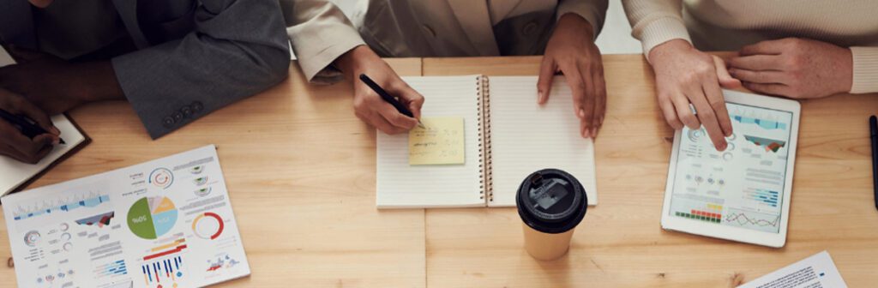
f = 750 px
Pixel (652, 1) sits 119.5cm from the camera.
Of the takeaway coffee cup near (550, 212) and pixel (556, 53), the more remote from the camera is pixel (556, 53).
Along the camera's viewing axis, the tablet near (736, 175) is 107.3cm out.
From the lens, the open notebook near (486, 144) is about 109.3cm away.
